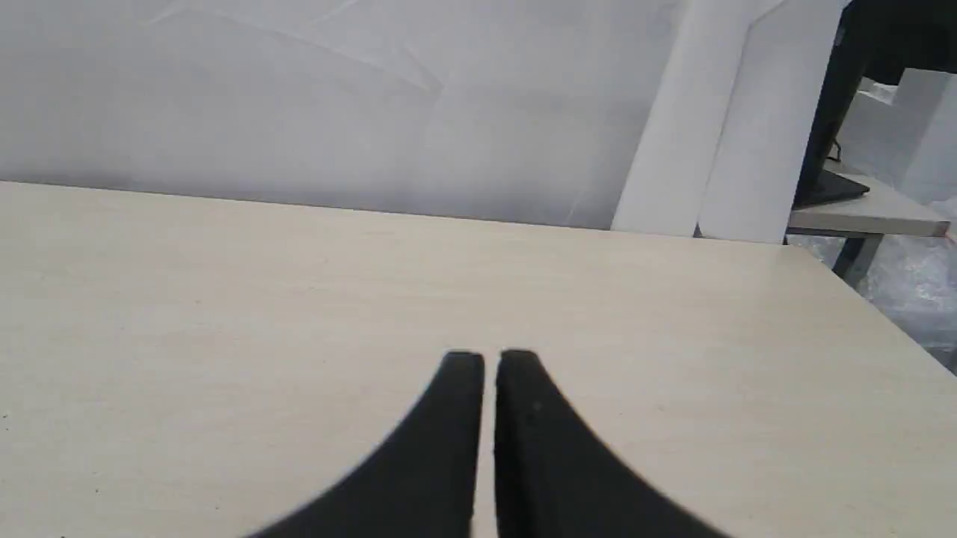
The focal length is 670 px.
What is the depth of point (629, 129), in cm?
73.6
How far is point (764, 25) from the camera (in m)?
0.689
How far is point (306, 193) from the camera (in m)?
0.723
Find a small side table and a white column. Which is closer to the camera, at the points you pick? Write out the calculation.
Small side table: pixel (867, 209), depth ≈ 99.4 cm
White column: pixel (718, 120), depth ≈ 72.8 cm
Comparison: 72.8 < 99.4
Closer: white column
